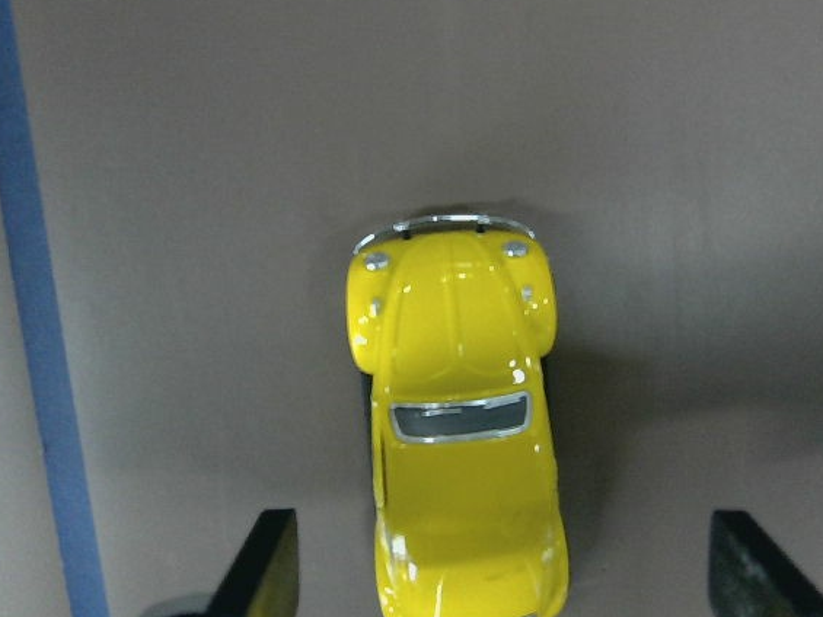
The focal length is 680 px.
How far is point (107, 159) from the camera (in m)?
0.16
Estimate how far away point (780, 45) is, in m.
0.17
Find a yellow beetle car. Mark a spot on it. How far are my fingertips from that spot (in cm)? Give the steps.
Where the fingertips would meet: pixel (499, 525), depth ≈ 16.0 cm
Yellow beetle car: pixel (450, 299), depth ≈ 14.0 cm
Ahead = object depth − fingertip depth = 14.0 − 16.0 = -2.0 cm
Right of the fingertips ≈ -1.2 cm
Down from the fingertips ≈ -5.4 cm
Straight-line distance = √(ahead² + right² + down²) = √((-2.0)² + (-1.2)² + (-5.4)²) = 5.9 cm
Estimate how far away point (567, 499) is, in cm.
17.9
